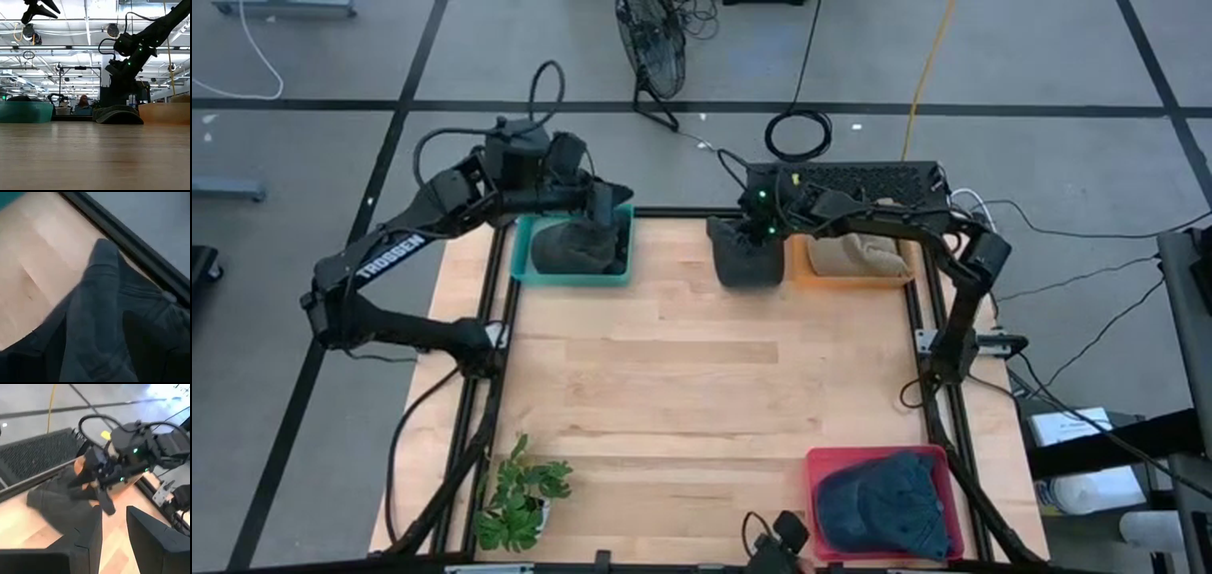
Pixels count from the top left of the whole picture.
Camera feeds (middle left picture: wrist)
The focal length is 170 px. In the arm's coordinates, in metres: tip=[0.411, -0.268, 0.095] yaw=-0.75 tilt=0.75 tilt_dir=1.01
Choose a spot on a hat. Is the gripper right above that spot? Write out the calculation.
Hat: at (104, 292)
Where the gripper would land: (95, 326)
Gap right in the image ≈ 0.009 m
Gap up in the image ≈ 0.030 m
Image right, in the arm's axes = (cos(yaw), sin(yaw)) = (cos(-0.75), sin(-0.75)) = (0.732, -0.682)
Image up, in the arm's axes = (-sin(yaw), cos(yaw)) = (0.682, 0.732)
Move = gap right × image right + gap up × image up = 0.009 × (0.732, -0.682) + 0.030 × (0.682, 0.732) = (0.027, 0.016) m
Target = tip + move = (0.411, -0.268) + (0.027, 0.016) = (0.438, -0.252) m
Length of the move = √(0.027² + 0.016²) = 0.031 m
Lined up (within 0.02 m)? 0.031 ≥ 0.02, so no
